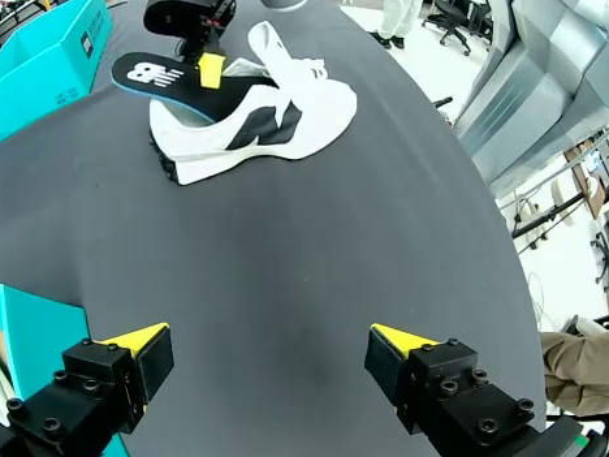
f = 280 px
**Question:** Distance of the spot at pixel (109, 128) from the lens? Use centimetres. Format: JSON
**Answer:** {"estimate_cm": 33.9}

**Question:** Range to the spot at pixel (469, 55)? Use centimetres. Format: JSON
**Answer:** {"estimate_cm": 232.8}

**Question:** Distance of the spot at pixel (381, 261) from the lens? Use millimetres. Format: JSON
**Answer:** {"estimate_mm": 335}

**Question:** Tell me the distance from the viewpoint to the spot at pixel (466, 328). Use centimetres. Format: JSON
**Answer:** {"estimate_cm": 32.2}

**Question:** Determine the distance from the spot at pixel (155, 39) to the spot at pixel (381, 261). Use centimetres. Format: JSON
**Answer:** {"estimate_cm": 64.0}

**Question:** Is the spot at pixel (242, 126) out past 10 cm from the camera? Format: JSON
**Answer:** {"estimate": true}

